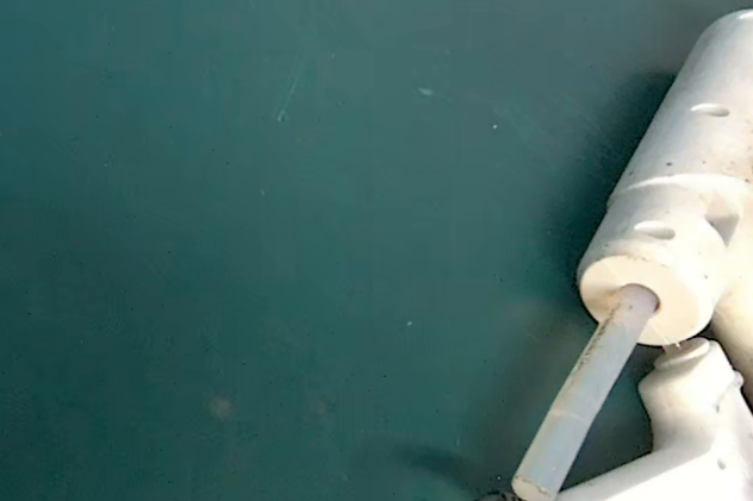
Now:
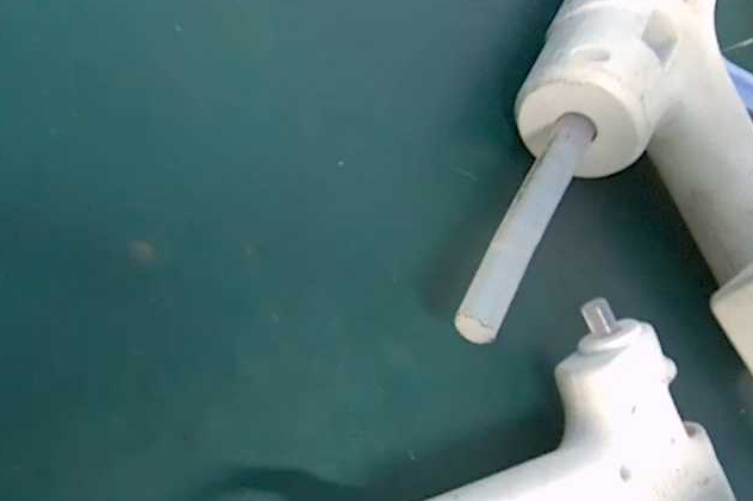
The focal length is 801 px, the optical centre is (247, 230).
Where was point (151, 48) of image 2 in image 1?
[236, 208]
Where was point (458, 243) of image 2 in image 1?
[519, 406]
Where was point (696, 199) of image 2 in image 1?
out of view
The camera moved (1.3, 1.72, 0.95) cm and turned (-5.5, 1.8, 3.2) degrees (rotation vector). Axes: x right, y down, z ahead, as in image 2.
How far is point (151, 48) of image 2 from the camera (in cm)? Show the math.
In image 1: (236, 208)
Lens distortion: small, but non-square pixels can throw off triangulation
Depth by eye ≈ 19.5 cm
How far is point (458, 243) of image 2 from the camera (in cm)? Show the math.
In image 1: (519, 406)
Lens distortion: small, but non-square pixels can throw off triangulation
Depth by eye ≈ 22.3 cm
